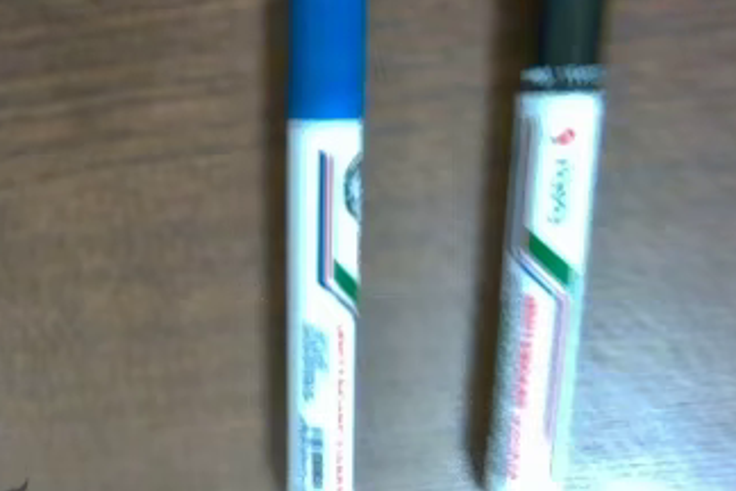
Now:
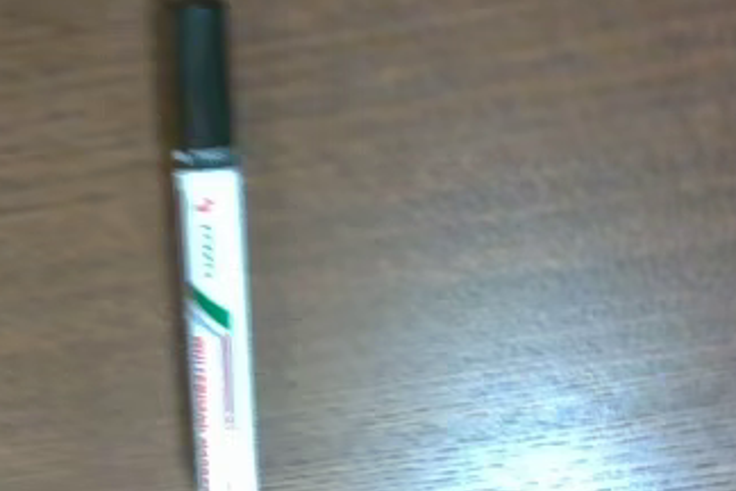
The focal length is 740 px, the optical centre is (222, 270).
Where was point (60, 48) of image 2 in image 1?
out of view
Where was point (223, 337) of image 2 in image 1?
[559, 298]
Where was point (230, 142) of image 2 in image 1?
[597, 61]
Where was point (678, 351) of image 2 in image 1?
out of view
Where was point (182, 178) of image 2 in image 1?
[536, 102]
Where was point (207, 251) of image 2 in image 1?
[558, 191]
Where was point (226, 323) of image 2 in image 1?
[565, 281]
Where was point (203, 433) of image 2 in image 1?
[512, 410]
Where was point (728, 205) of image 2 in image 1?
out of view
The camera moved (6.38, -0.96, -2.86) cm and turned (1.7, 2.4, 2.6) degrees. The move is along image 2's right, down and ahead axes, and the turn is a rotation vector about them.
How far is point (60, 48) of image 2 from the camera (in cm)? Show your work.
Match in image 1: out of view, so can't triangulate
Estimated depth: about 18.2 cm
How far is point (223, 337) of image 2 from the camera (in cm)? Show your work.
Match in image 1: (559, 298)
Lens distortion: small
Corrected for the turn = (559, 298) rotated by (-1.7, -2.4, -2.6) degrees = (524, 305)
Shift in x = 524 - 223 = 301 px
Pixels from centre = 524 - 222 = 302 px
Depth = (focal length * move right - pixels from centre * move ahead) / shift = (740 * 6.38 - 302 * (-2.86)) / 301 = (4721.2 - (-863.72)) / 301 = 5584.92 / 301 = 18.6 cm
